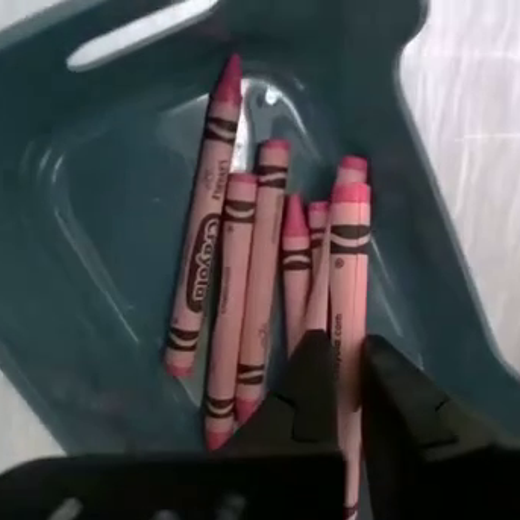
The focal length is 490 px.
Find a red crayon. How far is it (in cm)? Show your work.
Position in the image: (225, 100)
Edges: (177, 375), (232, 56)
Apparent span = sqrt((232 - 177)**2 + (375 - 56)**2) = 324 px
Real span ~ 9.5 cm
Depth = focal length * real span / apparent span = 490 * 9.5 / 324 = 14.4 cm
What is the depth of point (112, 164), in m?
0.14
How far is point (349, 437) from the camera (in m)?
0.09
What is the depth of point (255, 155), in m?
0.15
